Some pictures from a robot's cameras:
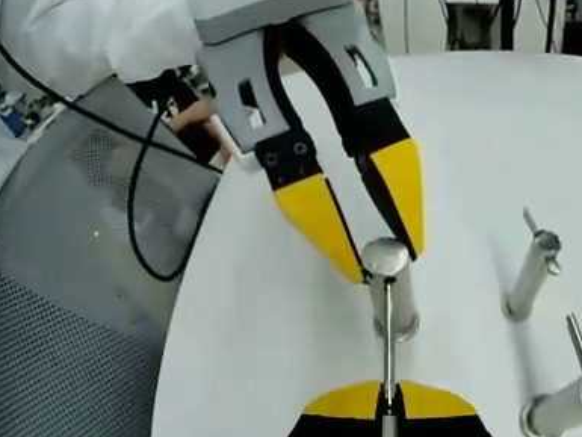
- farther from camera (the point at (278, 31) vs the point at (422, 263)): The point at (422, 263)
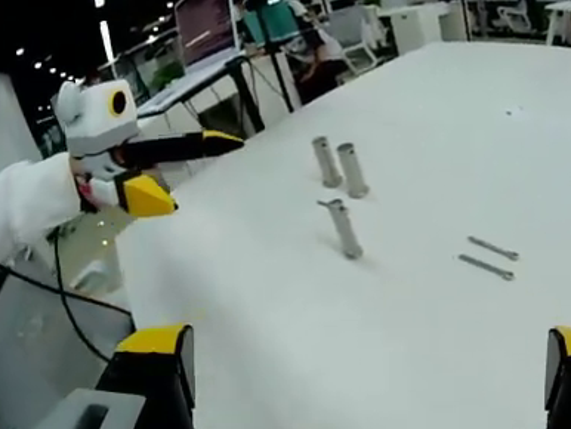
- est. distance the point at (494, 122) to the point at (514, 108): 6.4 centimeters
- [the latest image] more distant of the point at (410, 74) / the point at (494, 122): The point at (410, 74)
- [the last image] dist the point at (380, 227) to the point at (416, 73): 56.9 centimeters
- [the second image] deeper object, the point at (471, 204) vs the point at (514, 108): The point at (514, 108)
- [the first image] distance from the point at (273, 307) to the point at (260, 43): 15.6 centimeters
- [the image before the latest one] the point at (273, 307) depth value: 20.4 centimeters
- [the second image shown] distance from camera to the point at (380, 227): 31.1 centimeters
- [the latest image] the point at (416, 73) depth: 68.1 centimeters
